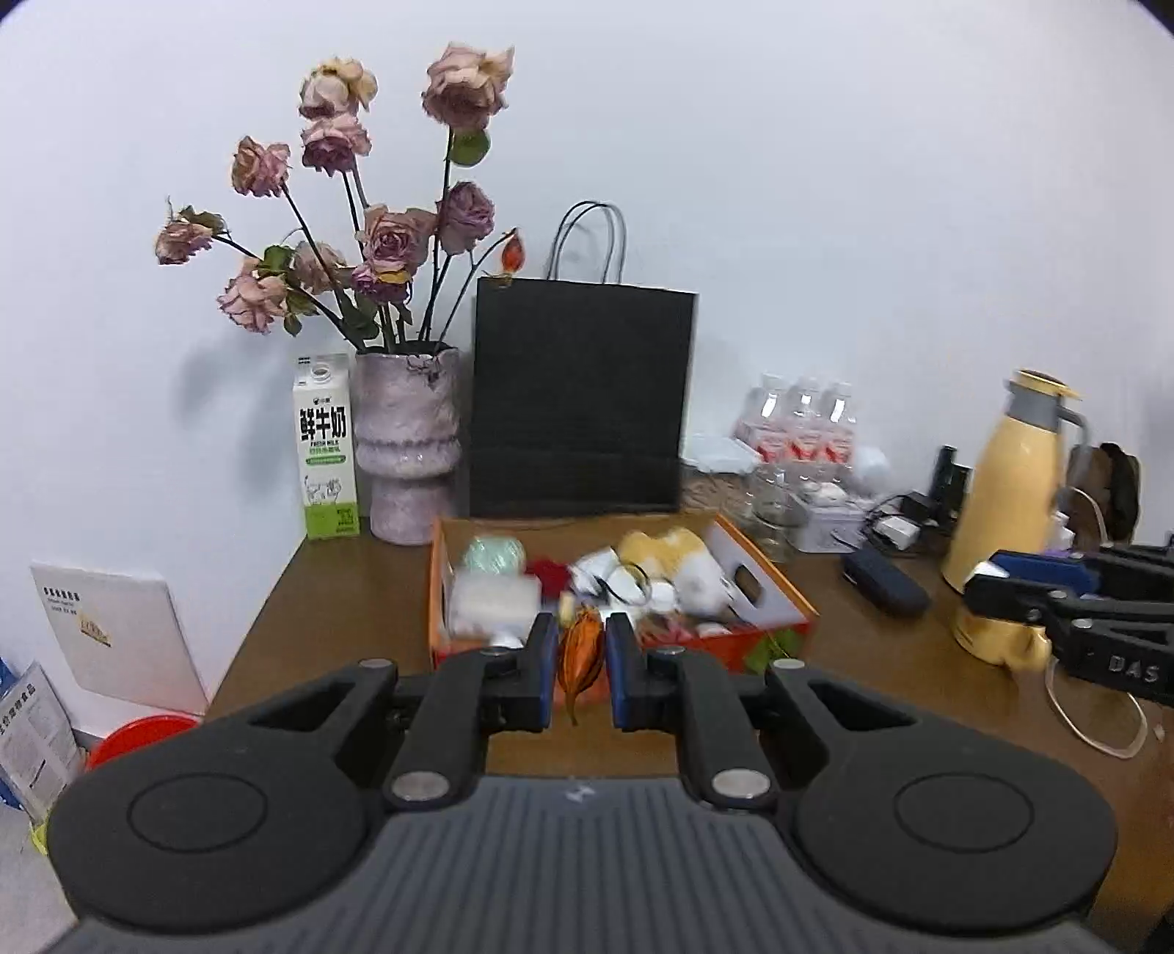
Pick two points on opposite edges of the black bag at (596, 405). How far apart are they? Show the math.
Actual span: about 24.8 cm
Opposite edges: (471, 394), (686, 413)
Span in pixels = sqrt((686 - 471)^2 + (413 - 394)^2) = 216 px
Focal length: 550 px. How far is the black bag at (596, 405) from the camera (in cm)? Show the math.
Distance from the camera = focal length * actual span / span in pixels = 550 * 24.8 / 216 = 63.1 cm
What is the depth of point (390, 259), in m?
0.45
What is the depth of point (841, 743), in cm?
6.4
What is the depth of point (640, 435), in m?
0.64
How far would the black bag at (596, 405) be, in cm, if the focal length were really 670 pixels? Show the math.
Distance from the camera = focal length * actual span / span in pixels = 670 * 24.8 / 216 = 76.9 cm
